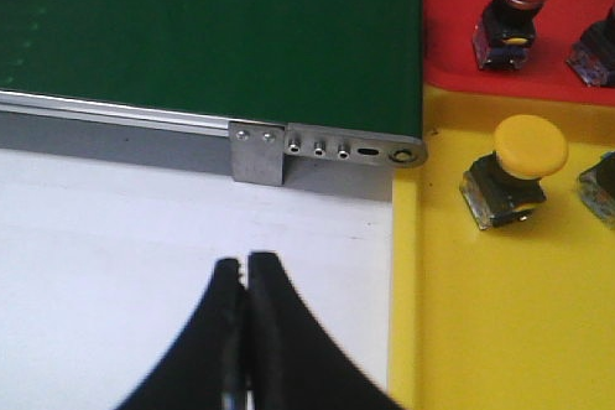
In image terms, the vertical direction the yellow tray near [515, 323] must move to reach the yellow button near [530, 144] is up.
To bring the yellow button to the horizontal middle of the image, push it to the left.
